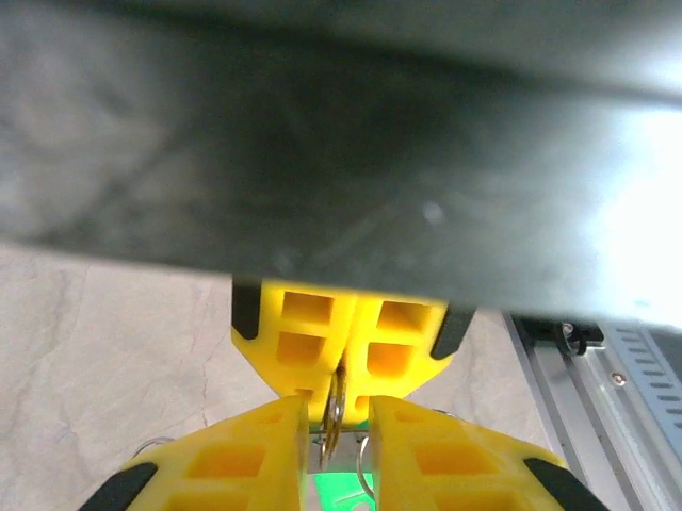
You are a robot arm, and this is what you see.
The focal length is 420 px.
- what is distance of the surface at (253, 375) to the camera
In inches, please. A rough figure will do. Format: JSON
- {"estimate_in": 12}
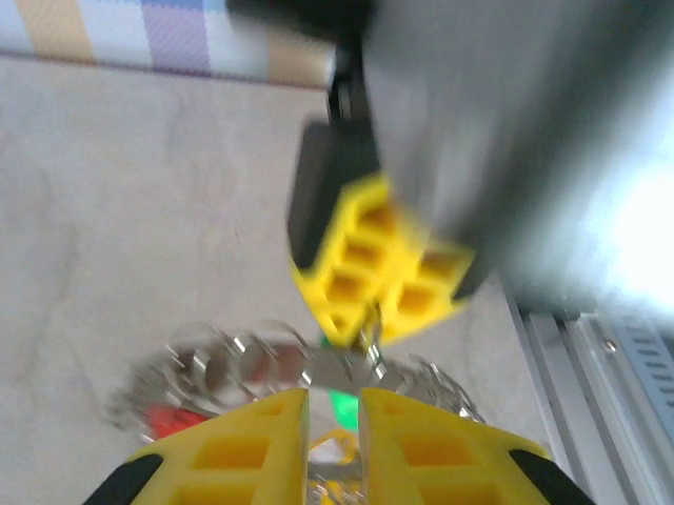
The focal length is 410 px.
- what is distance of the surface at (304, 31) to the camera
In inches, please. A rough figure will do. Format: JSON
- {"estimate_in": 3}
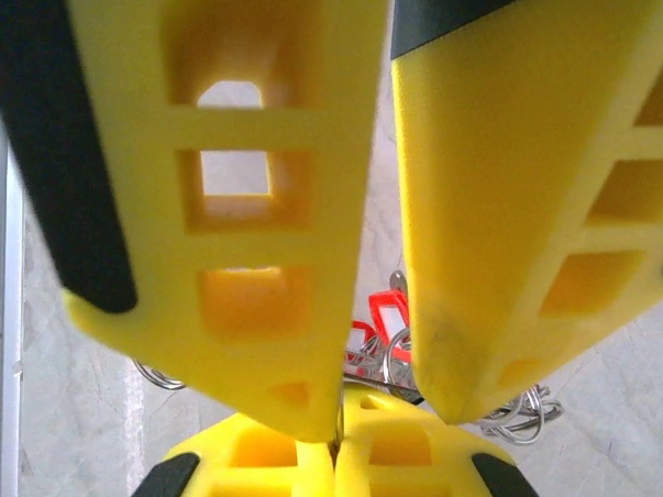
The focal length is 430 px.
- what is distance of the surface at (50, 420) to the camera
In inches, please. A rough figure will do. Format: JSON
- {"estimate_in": 9}
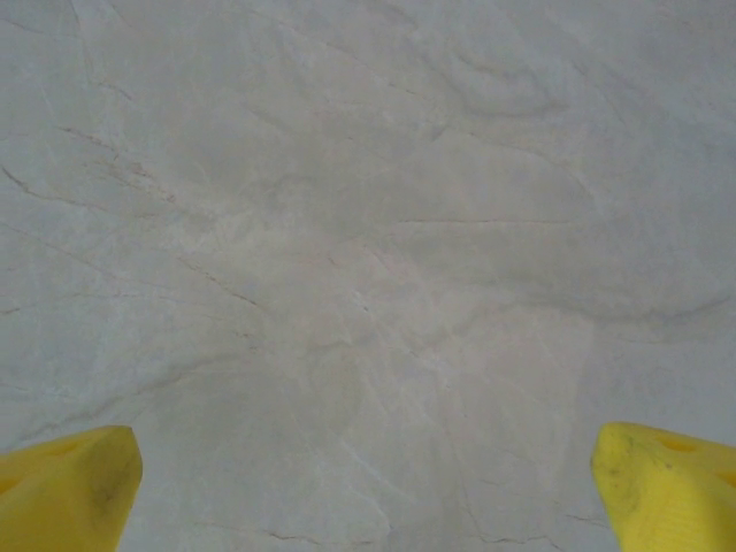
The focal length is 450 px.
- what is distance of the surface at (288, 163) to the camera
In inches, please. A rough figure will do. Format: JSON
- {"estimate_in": 8}
